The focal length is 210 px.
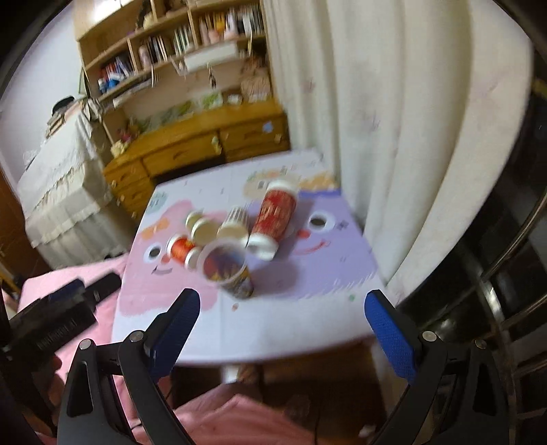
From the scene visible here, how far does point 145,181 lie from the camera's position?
1.154m

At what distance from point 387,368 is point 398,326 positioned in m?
1.000

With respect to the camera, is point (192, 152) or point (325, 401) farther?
point (192, 152)

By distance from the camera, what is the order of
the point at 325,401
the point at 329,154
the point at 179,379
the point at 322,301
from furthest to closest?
the point at 179,379 → the point at 325,401 → the point at 329,154 → the point at 322,301

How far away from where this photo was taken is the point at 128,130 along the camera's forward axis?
1.246 m

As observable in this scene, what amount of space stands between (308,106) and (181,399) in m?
1.562

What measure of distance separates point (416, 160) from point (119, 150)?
170.5 cm

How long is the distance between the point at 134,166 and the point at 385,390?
1.891 meters

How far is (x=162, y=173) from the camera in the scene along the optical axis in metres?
1.143

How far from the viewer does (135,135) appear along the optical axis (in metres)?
1.322

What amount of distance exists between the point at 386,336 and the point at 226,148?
1.226 meters

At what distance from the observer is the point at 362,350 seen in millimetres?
908

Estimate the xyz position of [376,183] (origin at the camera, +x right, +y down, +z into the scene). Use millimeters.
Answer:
(174, -93, 351)

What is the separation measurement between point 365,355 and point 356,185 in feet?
2.857

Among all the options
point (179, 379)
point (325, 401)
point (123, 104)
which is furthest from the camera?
point (123, 104)

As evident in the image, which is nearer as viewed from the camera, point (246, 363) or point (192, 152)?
point (246, 363)

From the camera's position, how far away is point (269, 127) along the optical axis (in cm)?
106.6

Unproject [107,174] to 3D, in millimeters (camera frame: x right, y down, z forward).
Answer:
(-1199, -409, 1026)

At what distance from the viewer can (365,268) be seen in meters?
0.431

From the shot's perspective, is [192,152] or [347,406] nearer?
[347,406]

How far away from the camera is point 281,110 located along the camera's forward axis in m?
1.039

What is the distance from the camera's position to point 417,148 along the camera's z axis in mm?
209

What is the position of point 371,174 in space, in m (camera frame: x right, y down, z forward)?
(0.208, -0.139, 0.447)
